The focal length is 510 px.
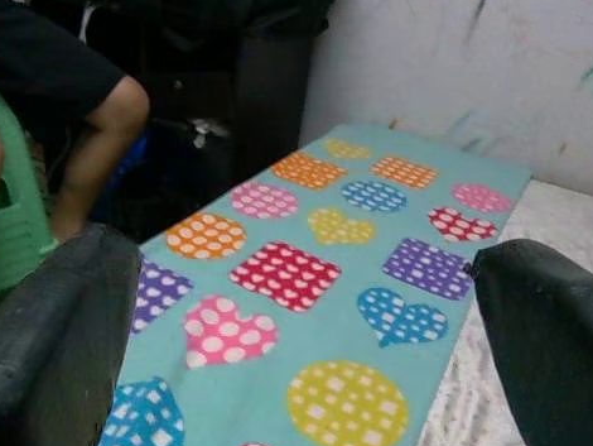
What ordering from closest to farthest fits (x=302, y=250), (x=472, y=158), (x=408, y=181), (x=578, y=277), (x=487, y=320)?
1. (x=578, y=277)
2. (x=487, y=320)
3. (x=302, y=250)
4. (x=408, y=181)
5. (x=472, y=158)

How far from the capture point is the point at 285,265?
0.800 metres

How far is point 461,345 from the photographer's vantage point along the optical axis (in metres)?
0.694

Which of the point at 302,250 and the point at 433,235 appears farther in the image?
the point at 433,235

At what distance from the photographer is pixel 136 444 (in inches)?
18.92

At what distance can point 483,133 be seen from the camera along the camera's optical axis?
52.74 inches

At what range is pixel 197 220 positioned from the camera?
2.877 feet

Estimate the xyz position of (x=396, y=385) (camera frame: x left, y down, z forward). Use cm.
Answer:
(-11.9, 19.3, 61.1)

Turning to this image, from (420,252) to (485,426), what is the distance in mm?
366

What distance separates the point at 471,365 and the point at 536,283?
24.86 inches

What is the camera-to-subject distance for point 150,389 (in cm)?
54.5

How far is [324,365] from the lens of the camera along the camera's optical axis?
2.044ft

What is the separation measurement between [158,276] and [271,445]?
0.318 metres

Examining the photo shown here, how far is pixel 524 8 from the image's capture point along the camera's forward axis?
121.2 centimetres

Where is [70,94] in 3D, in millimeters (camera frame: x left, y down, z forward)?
(453, -257, 1004)

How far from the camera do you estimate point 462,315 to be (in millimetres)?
755

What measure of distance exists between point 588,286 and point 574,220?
1.163 m

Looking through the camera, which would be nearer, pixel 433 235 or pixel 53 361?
pixel 53 361

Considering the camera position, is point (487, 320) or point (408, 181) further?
point (408, 181)

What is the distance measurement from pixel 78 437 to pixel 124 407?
50.1cm

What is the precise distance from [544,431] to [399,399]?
545 millimetres

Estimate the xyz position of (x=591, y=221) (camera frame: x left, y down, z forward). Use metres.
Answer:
(-0.623, -0.002, 1.119)

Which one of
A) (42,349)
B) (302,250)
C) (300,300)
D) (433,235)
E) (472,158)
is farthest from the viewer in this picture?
(472,158)
